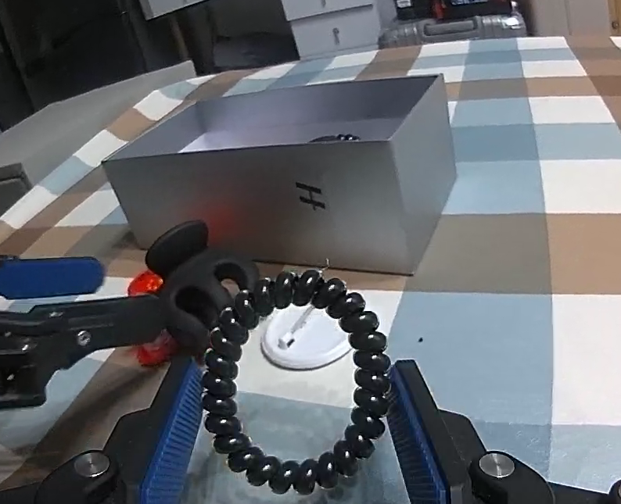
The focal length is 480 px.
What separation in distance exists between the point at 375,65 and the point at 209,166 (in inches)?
15.96

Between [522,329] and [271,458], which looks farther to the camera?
[522,329]

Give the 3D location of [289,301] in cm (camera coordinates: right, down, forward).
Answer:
(-0.5, 1.3, 12.4)

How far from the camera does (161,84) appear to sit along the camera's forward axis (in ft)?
2.147

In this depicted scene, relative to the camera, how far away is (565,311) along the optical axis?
0.168 metres

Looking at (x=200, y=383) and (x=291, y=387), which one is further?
(x=291, y=387)

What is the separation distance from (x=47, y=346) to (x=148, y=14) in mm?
2085

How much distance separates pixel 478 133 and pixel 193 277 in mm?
234

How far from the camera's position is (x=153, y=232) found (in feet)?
0.924

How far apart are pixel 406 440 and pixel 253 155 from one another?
0.492 ft

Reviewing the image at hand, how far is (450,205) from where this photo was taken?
253 millimetres

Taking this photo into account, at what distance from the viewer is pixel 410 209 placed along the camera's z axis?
0.202 m

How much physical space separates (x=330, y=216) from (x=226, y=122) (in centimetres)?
15.5

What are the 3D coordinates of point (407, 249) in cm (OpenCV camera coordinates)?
(4.2, -0.1, 20.5)

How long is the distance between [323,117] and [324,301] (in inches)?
7.68

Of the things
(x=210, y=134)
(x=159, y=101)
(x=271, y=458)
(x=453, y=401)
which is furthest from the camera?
(x=159, y=101)

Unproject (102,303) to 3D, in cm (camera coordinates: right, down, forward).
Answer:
(-7.5, 1.9, 16.2)

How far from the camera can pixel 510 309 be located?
0.586ft

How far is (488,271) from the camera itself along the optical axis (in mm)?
201

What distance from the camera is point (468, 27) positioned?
1270mm

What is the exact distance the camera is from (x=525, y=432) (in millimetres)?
132

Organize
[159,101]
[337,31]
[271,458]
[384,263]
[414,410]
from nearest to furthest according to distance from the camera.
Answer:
[414,410]
[271,458]
[384,263]
[159,101]
[337,31]

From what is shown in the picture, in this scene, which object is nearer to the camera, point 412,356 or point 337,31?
point 412,356
